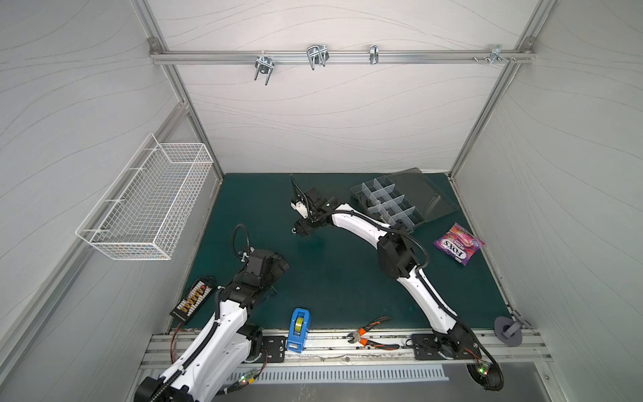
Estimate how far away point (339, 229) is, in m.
0.756
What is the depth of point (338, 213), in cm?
73.9
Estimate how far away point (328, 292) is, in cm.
85.6
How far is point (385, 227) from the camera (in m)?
0.650
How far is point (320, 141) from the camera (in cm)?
113.1
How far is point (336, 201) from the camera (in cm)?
78.1
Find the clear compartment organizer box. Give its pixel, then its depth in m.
(409, 198), 1.099 m
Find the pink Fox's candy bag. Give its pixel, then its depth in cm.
(460, 244), 96.6 cm
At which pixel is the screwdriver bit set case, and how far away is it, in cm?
(201, 287), 86.5 cm
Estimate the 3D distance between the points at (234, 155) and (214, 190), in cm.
21.6
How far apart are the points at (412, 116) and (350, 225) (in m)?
0.595
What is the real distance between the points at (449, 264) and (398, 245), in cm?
39.0
